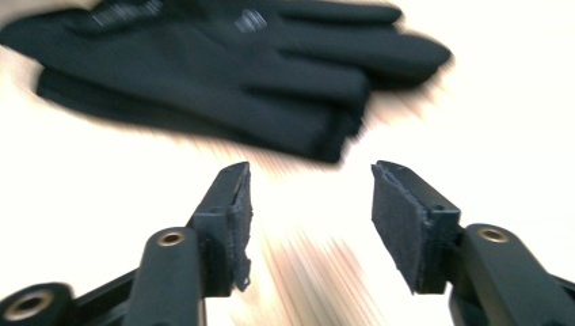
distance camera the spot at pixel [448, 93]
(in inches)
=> Roughly 6.5 inches
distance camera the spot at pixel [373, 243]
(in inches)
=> Roughly 4.9 inches
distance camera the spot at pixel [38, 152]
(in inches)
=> Roughly 6.1 inches
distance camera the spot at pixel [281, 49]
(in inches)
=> Roughly 6.7 inches
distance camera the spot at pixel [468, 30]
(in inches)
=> Roughly 7.5 inches
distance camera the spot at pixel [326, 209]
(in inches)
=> Roughly 5.2 inches
